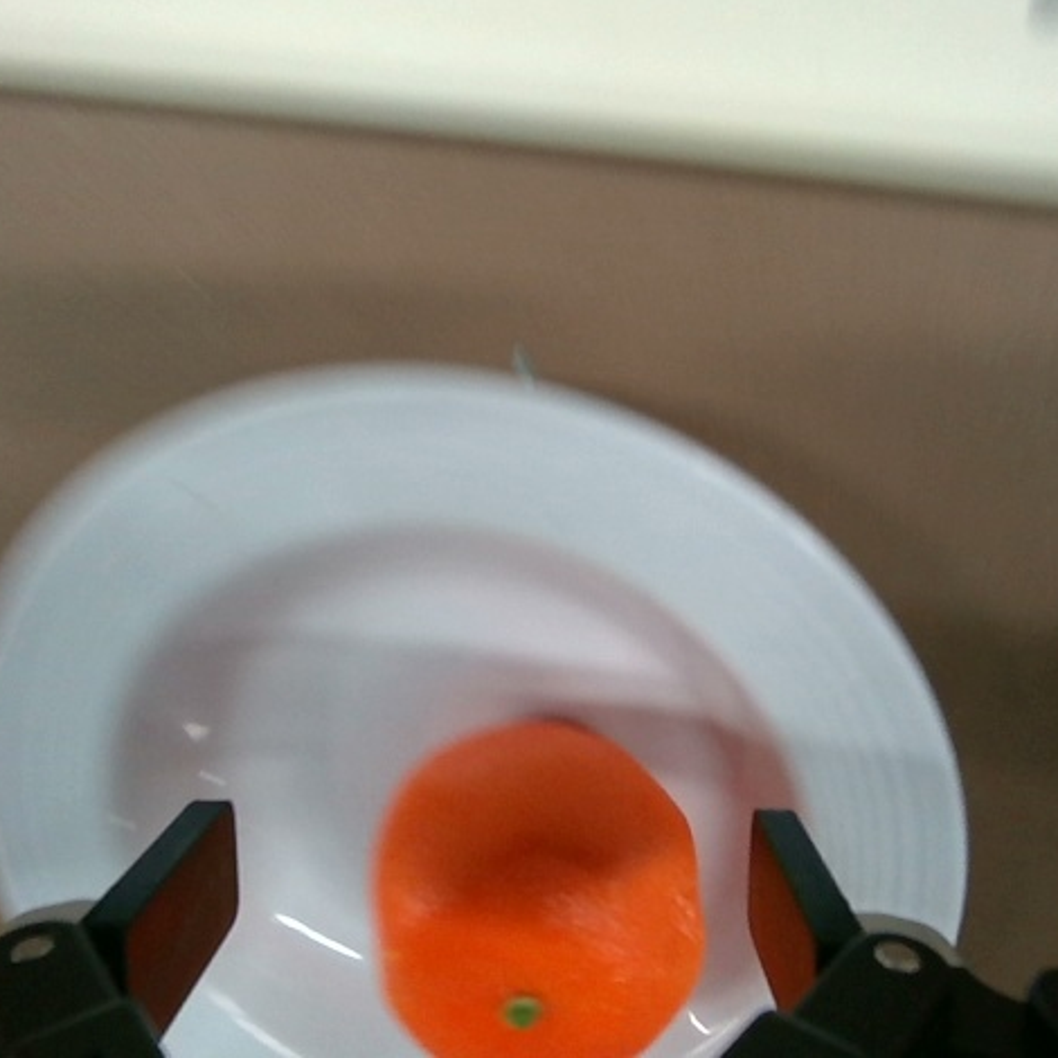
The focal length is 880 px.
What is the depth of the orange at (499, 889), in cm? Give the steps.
Physical size ≈ 6.6 cm
Endpoints: (374, 889), (696, 889)
Apparent size = 696 - 374 = 322 px
Distance from the camera = focal length · physical size / apparent size = 880 · 6.6 / 322 = 18.0 cm
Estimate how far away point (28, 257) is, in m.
0.190
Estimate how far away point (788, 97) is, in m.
0.158
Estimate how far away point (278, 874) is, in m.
0.224
